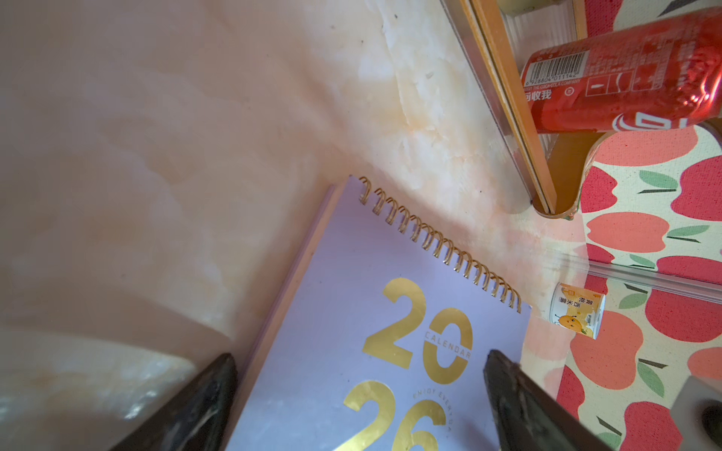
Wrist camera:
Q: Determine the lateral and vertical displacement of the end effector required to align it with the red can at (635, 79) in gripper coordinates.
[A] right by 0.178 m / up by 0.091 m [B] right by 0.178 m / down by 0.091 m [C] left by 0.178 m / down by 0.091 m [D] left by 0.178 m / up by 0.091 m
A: A
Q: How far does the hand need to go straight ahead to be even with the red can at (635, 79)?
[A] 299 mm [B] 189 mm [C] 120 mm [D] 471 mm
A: C
